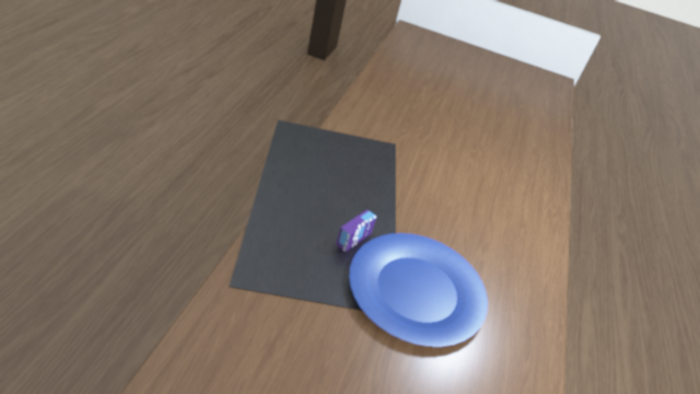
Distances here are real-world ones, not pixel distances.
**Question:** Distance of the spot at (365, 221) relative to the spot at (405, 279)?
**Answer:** 136 mm

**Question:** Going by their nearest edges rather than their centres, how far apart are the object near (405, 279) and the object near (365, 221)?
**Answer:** 18 mm

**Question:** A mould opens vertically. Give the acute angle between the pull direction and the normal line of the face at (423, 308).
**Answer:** 0°

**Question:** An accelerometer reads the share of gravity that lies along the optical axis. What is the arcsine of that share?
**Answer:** 40°

